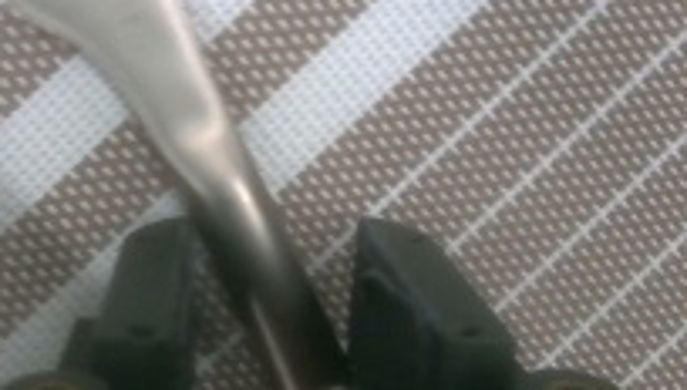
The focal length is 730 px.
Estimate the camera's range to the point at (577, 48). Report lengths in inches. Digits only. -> 5.0
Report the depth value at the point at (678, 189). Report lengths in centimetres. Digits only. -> 13.7
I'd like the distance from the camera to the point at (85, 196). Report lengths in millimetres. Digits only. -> 106
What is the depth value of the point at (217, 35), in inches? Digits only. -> 4.3
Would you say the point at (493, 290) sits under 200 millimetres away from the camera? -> Yes.
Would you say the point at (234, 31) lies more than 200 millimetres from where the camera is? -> No.
